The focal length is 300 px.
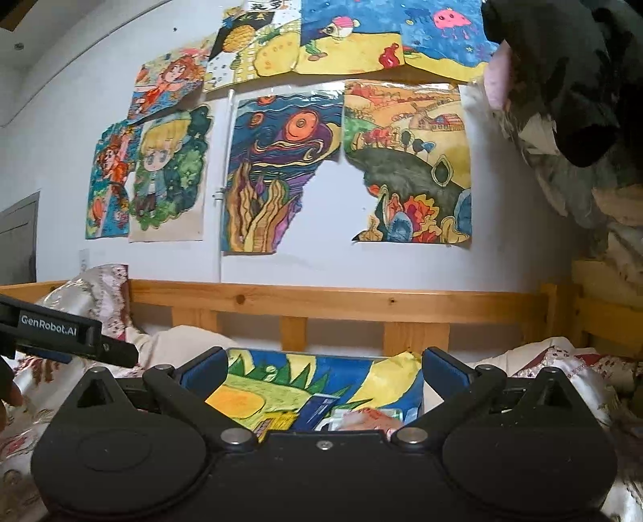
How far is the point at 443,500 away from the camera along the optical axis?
3.7cm

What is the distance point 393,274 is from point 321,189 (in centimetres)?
22.3

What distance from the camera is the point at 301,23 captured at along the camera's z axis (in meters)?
0.56

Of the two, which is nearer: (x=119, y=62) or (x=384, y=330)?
(x=384, y=330)

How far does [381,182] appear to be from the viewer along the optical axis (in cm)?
56.5

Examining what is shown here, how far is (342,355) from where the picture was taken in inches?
21.30

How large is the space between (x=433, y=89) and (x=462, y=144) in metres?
0.14

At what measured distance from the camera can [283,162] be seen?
1.970 feet

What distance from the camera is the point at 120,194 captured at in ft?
2.28

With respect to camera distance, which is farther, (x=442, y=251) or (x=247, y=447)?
(x=442, y=251)

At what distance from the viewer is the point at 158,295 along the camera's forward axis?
0.60 m

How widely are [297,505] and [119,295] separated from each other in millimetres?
688

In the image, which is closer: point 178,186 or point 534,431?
point 534,431

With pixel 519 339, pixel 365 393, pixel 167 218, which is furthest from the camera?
pixel 167 218

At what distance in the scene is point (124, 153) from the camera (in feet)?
2.27

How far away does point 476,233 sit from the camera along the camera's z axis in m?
0.54

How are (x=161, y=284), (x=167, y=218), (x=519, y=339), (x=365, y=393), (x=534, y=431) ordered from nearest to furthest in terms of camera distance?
1. (x=534, y=431)
2. (x=365, y=393)
3. (x=519, y=339)
4. (x=161, y=284)
5. (x=167, y=218)

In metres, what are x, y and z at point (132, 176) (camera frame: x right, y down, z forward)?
(-0.541, -0.285, 0.683)

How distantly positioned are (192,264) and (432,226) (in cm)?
53.4

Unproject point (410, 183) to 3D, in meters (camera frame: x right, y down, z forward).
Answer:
(0.167, -0.185, 0.554)

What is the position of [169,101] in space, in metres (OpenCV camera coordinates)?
(-0.428, -0.486, 0.643)

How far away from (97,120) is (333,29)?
850 millimetres

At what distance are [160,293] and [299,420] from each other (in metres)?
0.44
